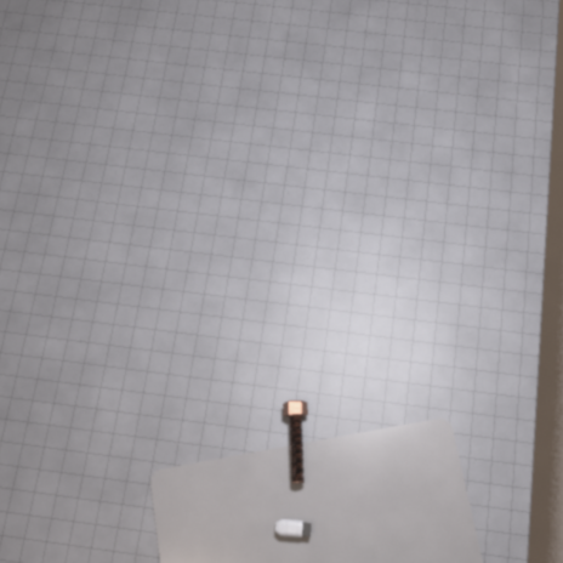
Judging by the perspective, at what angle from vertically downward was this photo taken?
17°
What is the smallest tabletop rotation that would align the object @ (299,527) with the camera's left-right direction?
4°
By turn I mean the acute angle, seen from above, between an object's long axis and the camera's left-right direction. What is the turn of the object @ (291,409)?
88°
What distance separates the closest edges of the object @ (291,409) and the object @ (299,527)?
4.0 centimetres
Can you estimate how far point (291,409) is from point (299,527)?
13.0 centimetres
